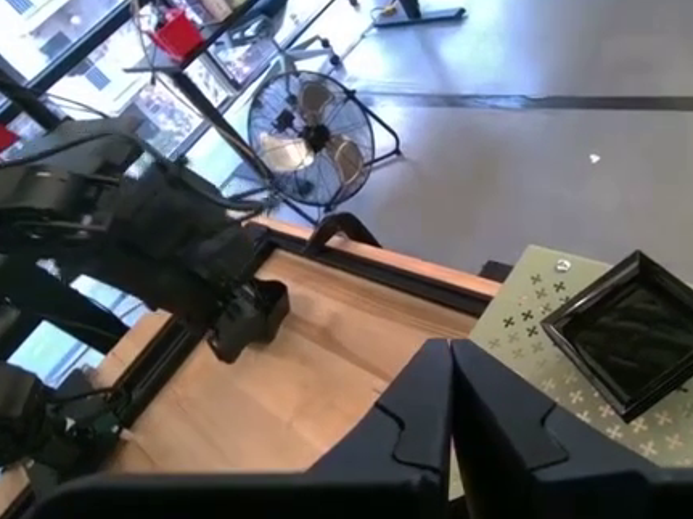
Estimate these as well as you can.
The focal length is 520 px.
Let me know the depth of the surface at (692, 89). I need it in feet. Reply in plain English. It's 5.5 ft away.
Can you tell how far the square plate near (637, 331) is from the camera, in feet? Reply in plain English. It's 0.7 ft away.
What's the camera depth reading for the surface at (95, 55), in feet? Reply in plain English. Close to 10.8 ft.
